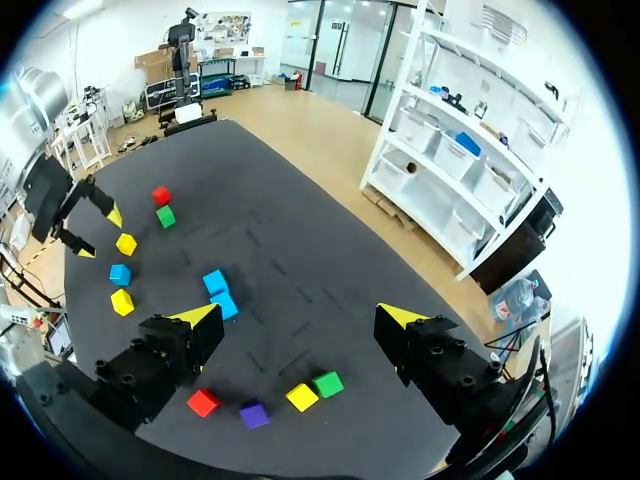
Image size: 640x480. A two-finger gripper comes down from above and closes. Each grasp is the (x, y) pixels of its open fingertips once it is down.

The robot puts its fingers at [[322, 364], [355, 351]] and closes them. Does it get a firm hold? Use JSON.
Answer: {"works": false, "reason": "slips"}

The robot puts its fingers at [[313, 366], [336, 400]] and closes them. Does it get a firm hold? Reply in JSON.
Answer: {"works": true}

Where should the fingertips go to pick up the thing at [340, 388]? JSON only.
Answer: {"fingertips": [[307, 392], [341, 375]]}

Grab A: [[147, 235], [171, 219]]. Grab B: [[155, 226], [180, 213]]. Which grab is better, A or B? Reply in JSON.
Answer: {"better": "B", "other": "finger_hits_object"}

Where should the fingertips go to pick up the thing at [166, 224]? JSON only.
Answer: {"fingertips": [[156, 223], [178, 215]]}

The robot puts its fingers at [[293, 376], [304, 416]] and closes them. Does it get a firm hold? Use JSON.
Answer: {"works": true}

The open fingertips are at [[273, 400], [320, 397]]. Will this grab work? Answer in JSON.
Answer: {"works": false, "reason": "blocked"}

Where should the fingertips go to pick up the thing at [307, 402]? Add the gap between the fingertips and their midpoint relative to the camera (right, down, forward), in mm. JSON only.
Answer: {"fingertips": [[292, 372], [310, 419]], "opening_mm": 79, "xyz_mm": [-8, 227, 230]}

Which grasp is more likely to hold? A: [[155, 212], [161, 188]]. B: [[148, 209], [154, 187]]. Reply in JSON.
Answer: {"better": "A", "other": "misses"}

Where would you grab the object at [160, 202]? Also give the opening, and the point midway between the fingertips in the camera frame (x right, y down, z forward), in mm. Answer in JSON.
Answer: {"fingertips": [[151, 204], [173, 193]], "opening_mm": 61, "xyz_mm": [-336, -81, 406]}

